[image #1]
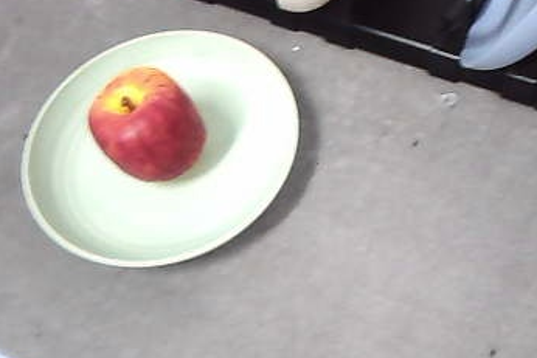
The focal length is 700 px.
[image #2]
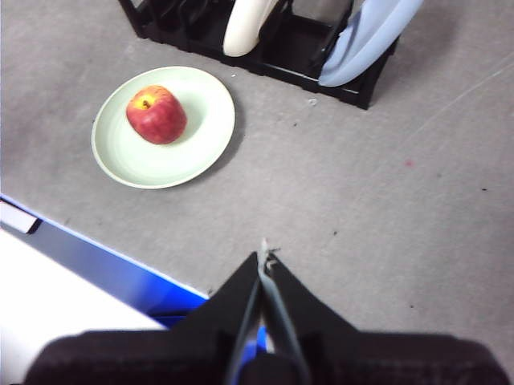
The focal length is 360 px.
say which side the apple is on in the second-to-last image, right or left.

left

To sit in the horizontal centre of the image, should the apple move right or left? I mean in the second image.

right

